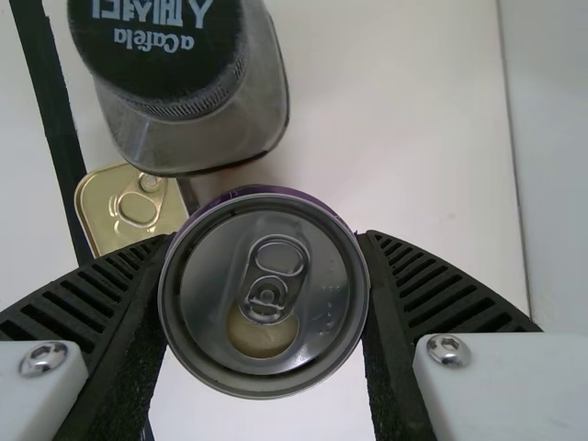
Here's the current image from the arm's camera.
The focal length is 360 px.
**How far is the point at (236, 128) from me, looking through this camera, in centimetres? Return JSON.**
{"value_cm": 12}

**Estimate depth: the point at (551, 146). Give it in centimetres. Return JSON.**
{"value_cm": 24}

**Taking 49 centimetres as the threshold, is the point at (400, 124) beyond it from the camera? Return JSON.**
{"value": false}

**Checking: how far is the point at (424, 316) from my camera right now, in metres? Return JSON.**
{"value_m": 0.08}

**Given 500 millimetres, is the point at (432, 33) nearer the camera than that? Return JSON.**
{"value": true}

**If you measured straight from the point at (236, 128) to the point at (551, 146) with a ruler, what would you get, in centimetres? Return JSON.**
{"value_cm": 23}

